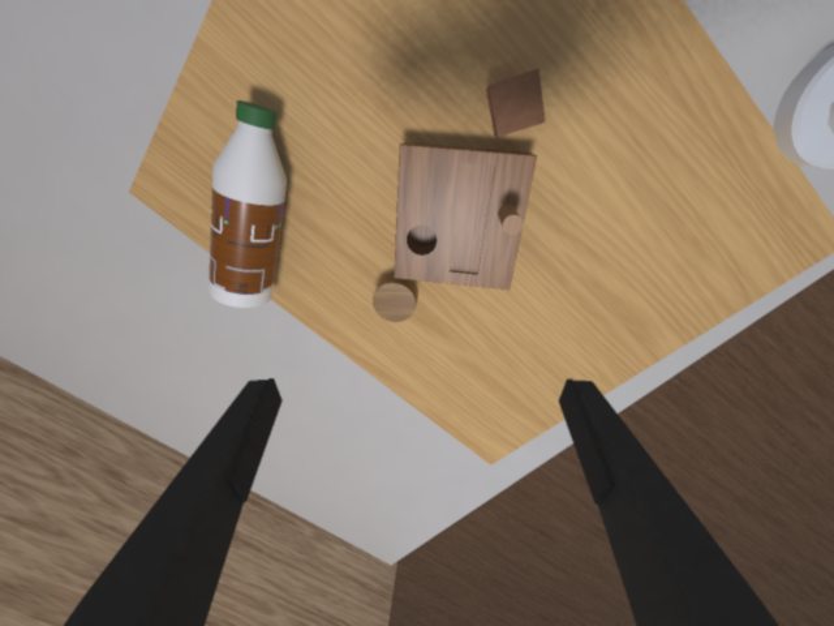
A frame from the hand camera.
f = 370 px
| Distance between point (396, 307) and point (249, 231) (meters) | 0.152 |
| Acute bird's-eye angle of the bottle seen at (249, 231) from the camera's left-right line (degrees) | 73 |
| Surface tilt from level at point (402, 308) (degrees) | 0 |
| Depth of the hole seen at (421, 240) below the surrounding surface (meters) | 0.029 |
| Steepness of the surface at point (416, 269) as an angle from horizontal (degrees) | 0 |
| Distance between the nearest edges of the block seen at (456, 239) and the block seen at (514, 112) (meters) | 0.011 |
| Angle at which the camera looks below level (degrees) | 62 |
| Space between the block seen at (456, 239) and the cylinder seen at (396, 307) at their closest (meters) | 0.009 |
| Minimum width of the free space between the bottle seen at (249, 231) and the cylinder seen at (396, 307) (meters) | 0.103 |
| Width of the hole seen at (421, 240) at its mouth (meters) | 0.028 |
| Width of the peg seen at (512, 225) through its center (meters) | 0.015 |
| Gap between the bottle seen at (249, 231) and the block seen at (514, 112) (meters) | 0.172 |
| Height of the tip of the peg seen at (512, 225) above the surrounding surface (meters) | 0.040 |
